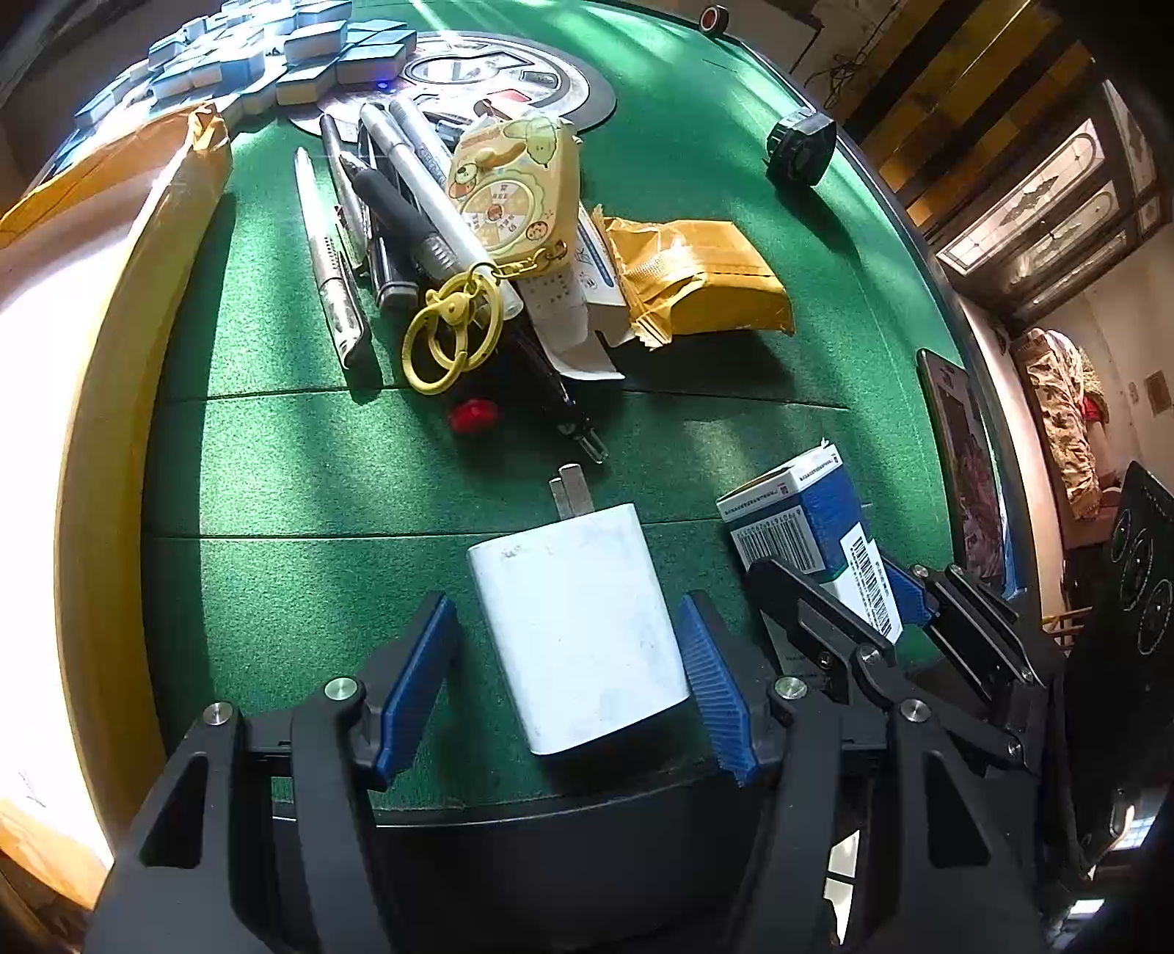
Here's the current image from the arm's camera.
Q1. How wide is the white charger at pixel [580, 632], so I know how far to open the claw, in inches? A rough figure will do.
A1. 2 inches

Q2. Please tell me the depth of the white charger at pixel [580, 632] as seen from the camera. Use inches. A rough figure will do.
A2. 4 inches

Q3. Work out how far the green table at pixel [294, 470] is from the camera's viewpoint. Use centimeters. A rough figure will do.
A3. 12 centimeters

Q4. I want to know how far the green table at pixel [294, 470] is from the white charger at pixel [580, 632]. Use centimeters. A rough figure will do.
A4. 10 centimeters

